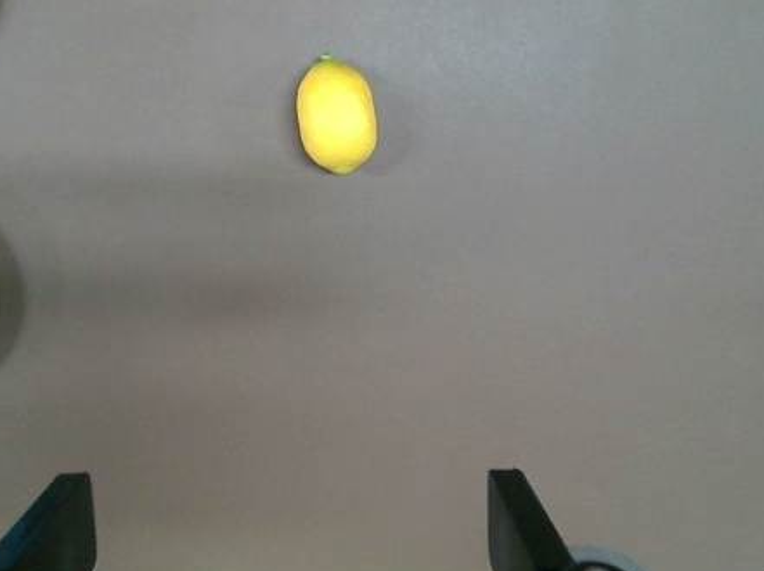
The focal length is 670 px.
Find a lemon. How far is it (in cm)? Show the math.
Position in the image: (338, 125)
Opposite edges: (328, 55), (344, 172)
Size in the image = sqrt((344 - 328)^2 + (172 - 55)^2) = 118 px
Physical size: about 9.1 cm
Distance = focal length * physical size / size in the image = 670 * 9.1 / 118 = 51.7 cm
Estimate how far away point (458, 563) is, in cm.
64.2
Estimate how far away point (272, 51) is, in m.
0.55
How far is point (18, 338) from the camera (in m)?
0.60
